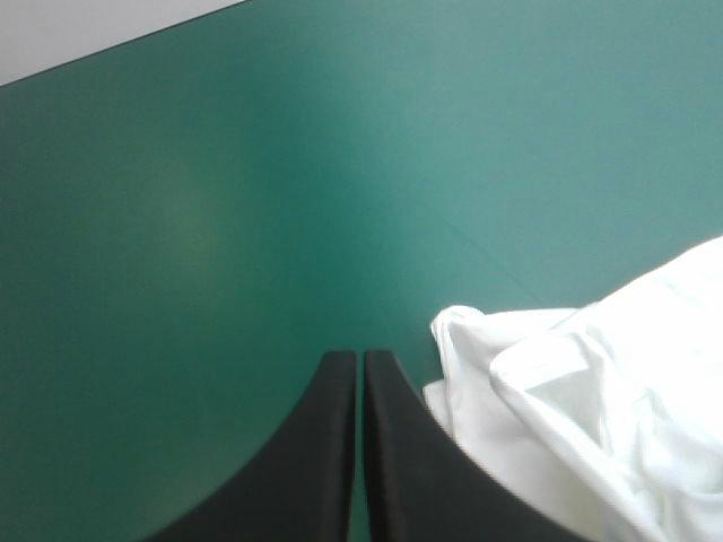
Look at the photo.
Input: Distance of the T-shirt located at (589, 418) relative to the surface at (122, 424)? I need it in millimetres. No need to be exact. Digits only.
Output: 308
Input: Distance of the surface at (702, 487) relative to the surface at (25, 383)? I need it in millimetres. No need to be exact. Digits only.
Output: 450
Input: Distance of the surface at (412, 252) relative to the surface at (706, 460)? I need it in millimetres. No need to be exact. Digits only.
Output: 209
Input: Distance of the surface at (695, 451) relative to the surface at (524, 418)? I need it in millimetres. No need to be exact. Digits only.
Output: 94
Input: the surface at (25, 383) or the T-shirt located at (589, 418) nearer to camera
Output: T-shirt located at (589, 418)
